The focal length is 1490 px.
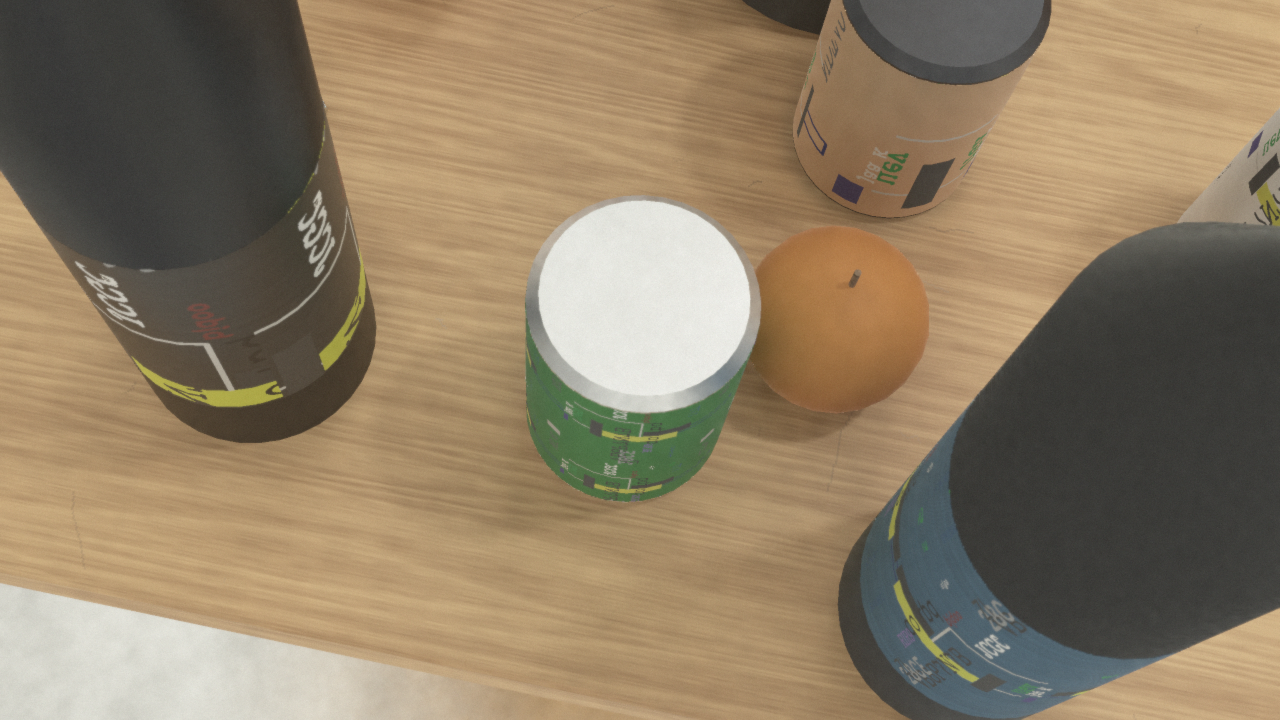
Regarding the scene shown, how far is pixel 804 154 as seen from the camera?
0.596 m

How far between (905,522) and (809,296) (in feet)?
0.340

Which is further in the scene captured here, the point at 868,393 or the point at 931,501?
the point at 868,393

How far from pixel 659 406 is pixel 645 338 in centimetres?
2.2

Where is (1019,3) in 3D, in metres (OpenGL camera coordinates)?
(0.130, 0.122, -0.512)

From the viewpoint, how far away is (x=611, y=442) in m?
0.484

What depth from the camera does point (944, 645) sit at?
0.445 metres

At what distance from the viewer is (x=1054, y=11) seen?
0.644 metres

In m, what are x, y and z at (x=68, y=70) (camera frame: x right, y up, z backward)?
(-0.125, 0.063, -0.325)

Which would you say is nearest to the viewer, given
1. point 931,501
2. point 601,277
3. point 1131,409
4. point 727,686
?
point 1131,409

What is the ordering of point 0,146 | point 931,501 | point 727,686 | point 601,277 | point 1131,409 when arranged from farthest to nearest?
point 727,686 → point 601,277 → point 931,501 → point 0,146 → point 1131,409

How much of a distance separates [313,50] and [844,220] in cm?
22.8

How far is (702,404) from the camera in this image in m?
0.461

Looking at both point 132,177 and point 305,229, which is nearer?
point 132,177

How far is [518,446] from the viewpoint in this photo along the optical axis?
21.95 inches

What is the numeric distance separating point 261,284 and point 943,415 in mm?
270

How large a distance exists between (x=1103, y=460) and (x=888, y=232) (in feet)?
0.971

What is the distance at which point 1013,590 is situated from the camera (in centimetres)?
37.8

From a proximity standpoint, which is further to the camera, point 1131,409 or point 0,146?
point 0,146

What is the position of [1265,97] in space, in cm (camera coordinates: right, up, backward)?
(26.7, 11.2, -63.6)

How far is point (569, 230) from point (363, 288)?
0.315ft

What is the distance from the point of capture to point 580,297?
0.461 meters

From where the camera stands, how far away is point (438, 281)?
0.579 meters
